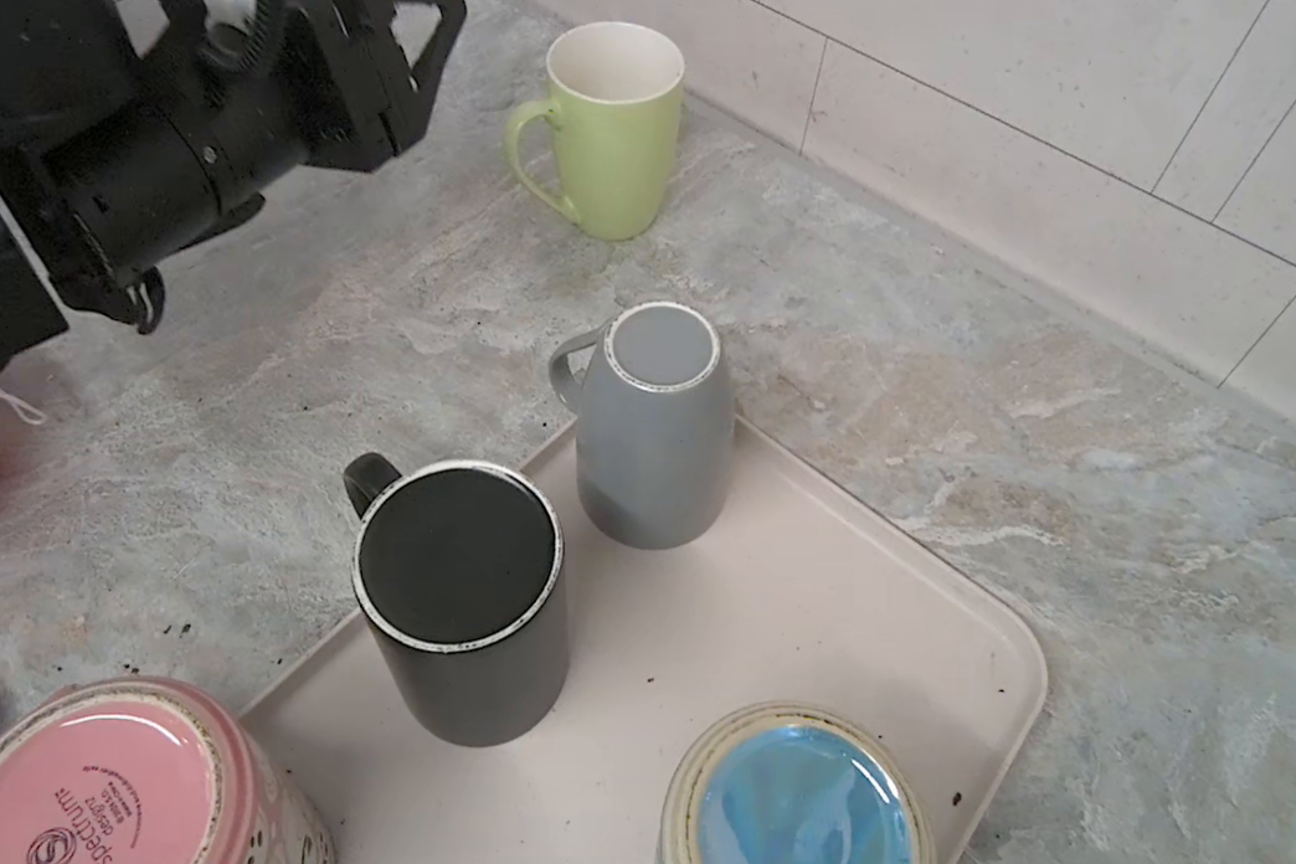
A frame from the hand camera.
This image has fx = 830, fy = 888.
Operator: If the items were listed from top to bottom as they appear in the image, would the upside-down blue mug located at (805, 844) come after the green mug located at (612, 121)? Format: JSON
Robot: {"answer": "yes"}
Operator: If the photo were flipped upside down, which of the upside-down blue mug located at (805, 844) or the green mug located at (612, 121) would end up nearer the bottom edge? Format: JSON
Robot: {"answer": "the green mug"}
